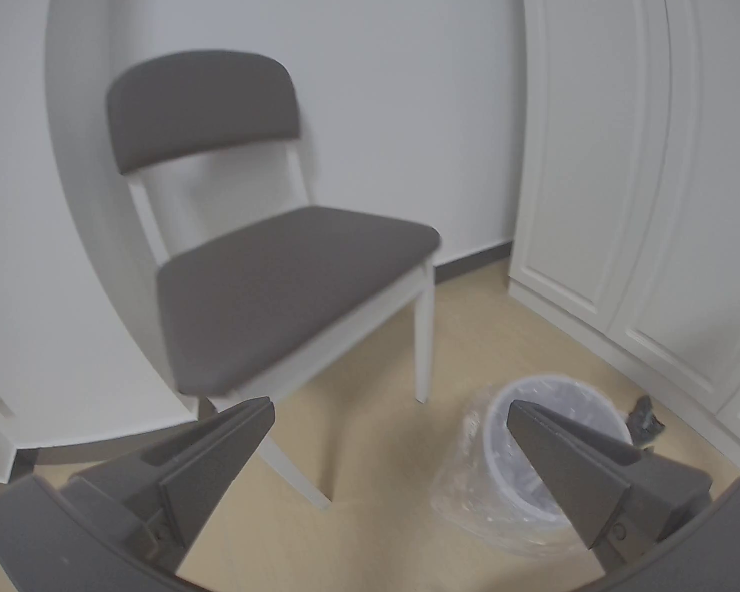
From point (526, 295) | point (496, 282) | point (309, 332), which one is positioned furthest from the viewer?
point (496, 282)

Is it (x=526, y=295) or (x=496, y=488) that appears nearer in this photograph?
(x=496, y=488)

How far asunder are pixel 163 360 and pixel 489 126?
3.950 feet

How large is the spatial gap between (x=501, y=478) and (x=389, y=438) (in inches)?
13.05

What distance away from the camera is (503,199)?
38.45 inches

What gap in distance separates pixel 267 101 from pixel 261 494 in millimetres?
822

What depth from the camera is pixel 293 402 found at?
0.67 metres

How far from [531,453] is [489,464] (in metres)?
0.28

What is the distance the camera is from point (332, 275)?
0.29 m

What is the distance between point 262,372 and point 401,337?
2.121 ft

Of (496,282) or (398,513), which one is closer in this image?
(398,513)

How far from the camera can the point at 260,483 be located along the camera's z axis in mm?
481

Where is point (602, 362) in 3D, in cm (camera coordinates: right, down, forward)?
(70.1, 21.8, 60.1)

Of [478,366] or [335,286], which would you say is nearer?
[335,286]

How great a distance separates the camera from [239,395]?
0.743 ft

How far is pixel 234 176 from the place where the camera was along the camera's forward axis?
1.852 ft

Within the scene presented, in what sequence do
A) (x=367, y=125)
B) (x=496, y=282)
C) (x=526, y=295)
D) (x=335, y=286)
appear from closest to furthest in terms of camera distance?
(x=335, y=286)
(x=367, y=125)
(x=526, y=295)
(x=496, y=282)

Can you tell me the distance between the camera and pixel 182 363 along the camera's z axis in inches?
7.97

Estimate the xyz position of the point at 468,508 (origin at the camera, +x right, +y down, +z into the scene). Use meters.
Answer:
(0.116, 0.265, 0.254)

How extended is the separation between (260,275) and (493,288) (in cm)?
93.5

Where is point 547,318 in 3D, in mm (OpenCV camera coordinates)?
(621, 89, 787)

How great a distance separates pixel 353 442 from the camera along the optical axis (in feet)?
1.81

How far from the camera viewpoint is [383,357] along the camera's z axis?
766 mm
